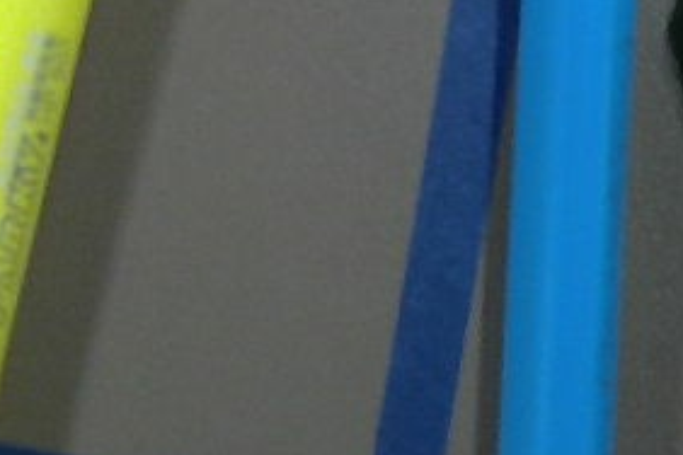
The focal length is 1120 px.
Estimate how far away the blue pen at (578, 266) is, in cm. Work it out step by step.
Actual span ≈ 1.4 cm
Endpoints: (507, 263), (618, 268)
Span in pixels = √((618 − 507)² + (268 − 263)²) = 111 px
Depth = focal length × actual span ÷ span in pixels = 1120 × 1.4 ÷ 111 = 14.1 cm
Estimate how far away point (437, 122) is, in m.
0.159
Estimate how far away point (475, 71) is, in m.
0.159
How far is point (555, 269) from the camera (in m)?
0.143
